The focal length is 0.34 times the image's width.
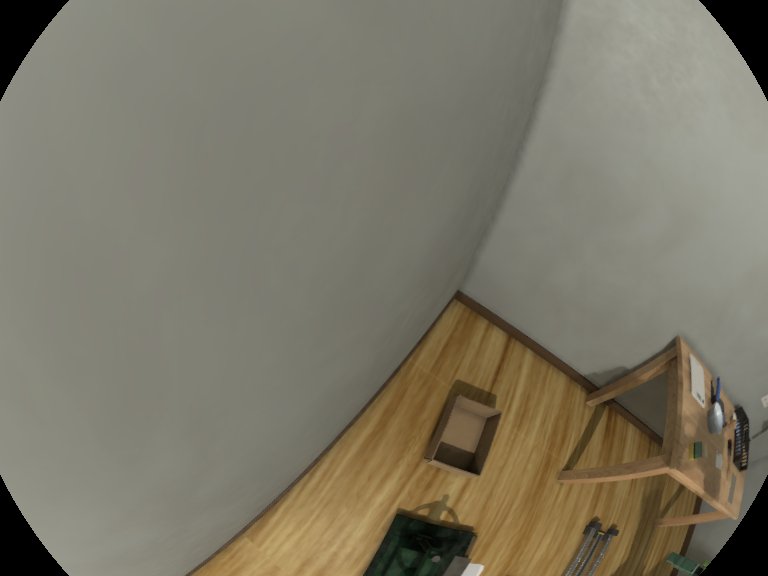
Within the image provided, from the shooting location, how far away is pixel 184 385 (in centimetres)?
14.6

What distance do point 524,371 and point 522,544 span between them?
1.000 meters

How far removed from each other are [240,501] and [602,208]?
1439mm

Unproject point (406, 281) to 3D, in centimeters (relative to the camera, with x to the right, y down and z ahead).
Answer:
(4.2, -1.2, 47.8)

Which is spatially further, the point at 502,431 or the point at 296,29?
the point at 502,431

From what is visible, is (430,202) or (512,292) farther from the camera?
(512,292)

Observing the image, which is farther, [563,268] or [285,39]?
[563,268]

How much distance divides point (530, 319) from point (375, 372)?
3.120 feet

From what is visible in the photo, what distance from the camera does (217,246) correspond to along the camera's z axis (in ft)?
0.407

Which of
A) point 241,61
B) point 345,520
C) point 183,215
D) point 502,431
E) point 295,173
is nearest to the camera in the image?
point 241,61

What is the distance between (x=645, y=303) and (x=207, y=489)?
149.7 cm

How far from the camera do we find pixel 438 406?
1.149 m

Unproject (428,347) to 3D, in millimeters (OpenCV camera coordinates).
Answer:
(238, 318, 1337)

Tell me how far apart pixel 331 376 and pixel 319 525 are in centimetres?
96.7

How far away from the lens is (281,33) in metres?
0.072

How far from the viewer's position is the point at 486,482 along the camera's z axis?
915 millimetres

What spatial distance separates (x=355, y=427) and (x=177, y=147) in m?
1.219

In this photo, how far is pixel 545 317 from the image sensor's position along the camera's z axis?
1.158 metres

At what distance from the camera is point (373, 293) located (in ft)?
1.219

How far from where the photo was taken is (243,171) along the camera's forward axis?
0.112 m

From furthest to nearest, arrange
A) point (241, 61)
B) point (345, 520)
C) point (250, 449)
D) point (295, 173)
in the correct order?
point (345, 520) > point (250, 449) > point (295, 173) > point (241, 61)

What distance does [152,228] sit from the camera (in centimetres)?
8.4

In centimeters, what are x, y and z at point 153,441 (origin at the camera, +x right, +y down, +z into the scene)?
(-19.9, 13.3, 12.9)
